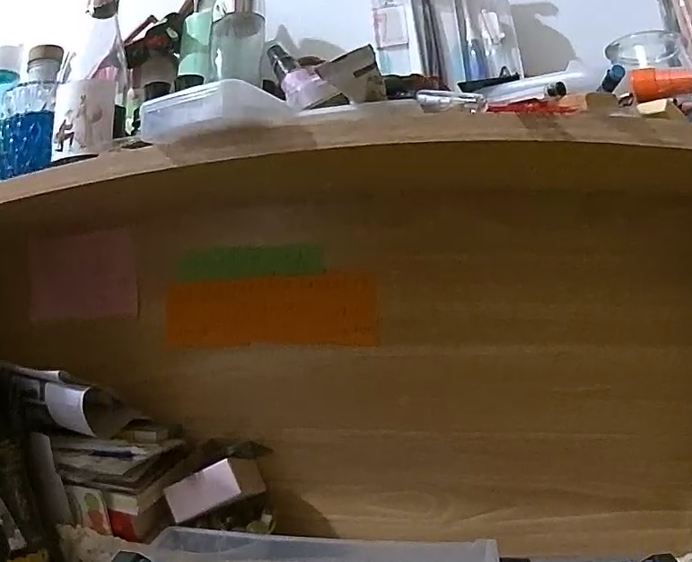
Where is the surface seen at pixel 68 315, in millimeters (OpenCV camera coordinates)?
(-300, 23, 549)

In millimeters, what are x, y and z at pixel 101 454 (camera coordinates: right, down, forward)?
(-214, 138, 429)

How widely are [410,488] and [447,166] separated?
0.31 metres

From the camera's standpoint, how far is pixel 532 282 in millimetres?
463

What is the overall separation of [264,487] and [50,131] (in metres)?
0.37

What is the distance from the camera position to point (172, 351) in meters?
0.53

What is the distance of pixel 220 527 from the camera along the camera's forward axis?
446 mm

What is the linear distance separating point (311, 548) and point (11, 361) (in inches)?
16.98

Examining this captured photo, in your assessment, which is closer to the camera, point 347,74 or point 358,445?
point 347,74

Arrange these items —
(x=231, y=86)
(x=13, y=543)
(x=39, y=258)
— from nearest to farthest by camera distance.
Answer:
(x=231, y=86) → (x=13, y=543) → (x=39, y=258)

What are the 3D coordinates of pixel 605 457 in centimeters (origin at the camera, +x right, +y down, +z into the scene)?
(24.0, 15.5, 45.3)

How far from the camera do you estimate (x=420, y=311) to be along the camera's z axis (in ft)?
1.58

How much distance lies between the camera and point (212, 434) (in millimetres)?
524

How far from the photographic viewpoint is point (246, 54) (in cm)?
39.9

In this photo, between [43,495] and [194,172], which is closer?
[194,172]

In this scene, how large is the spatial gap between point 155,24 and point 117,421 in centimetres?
36.7

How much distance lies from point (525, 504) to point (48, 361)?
1.733 ft

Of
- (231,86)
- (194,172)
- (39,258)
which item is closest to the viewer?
(231,86)

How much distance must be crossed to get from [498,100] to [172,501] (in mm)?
410

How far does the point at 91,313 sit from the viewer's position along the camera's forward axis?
54.4cm

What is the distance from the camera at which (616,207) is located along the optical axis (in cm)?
44.4

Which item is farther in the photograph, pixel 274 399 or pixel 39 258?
pixel 39 258

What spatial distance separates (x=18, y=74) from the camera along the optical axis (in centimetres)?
45.1
